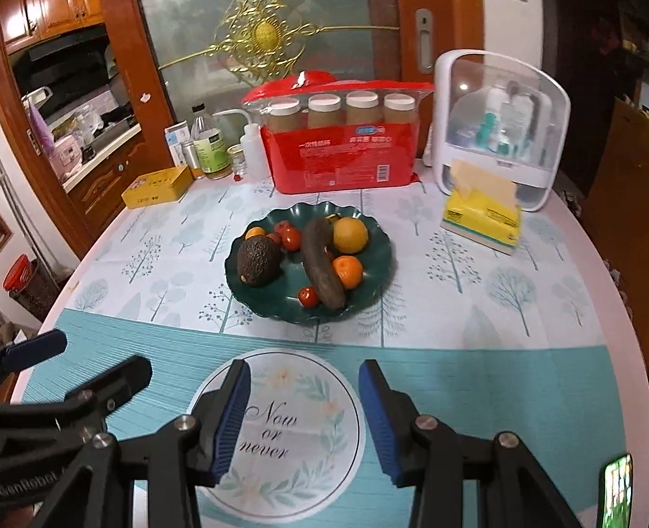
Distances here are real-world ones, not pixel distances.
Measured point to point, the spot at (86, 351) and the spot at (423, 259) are 22.3 inches apart.
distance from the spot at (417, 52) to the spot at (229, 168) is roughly 20.9 inches
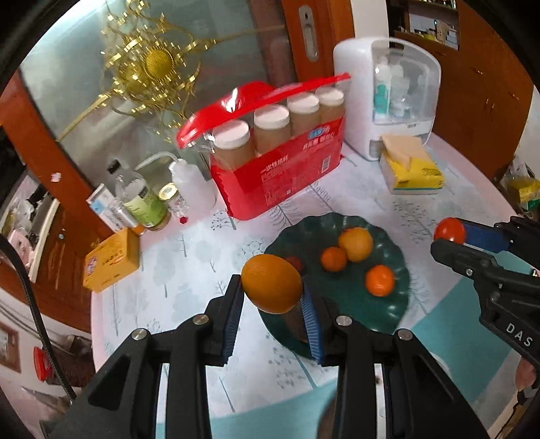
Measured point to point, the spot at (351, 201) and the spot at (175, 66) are 18.3 inches apart.
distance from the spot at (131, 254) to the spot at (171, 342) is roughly 16.5 inches
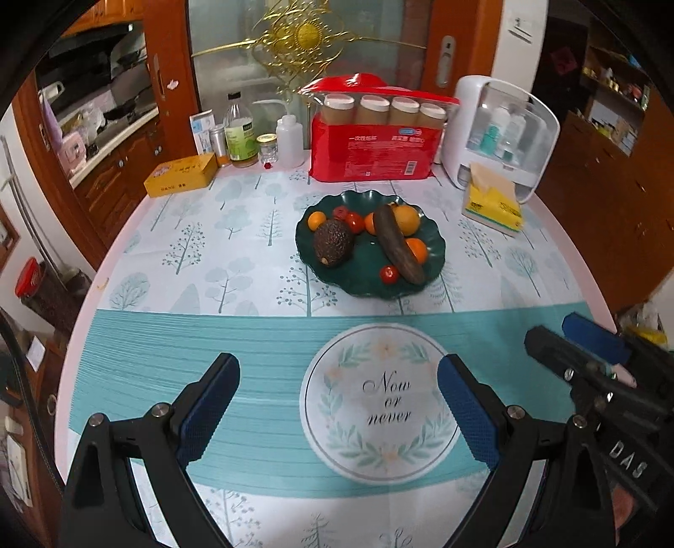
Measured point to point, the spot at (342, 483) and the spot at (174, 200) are 24.7 inches apart.
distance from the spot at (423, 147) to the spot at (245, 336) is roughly 19.5 inches
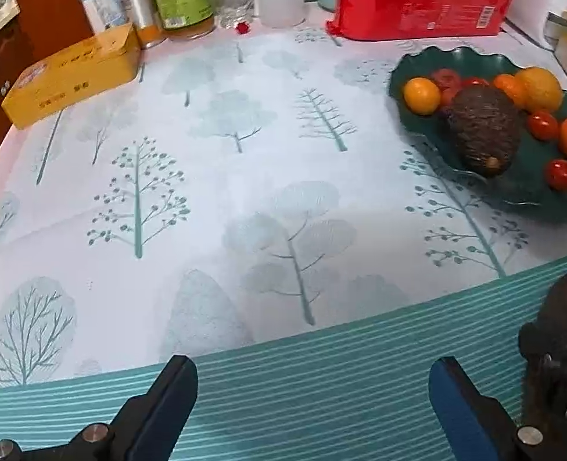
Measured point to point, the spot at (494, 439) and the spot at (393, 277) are 5.6 inches apart.
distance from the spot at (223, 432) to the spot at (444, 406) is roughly 4.6 inches
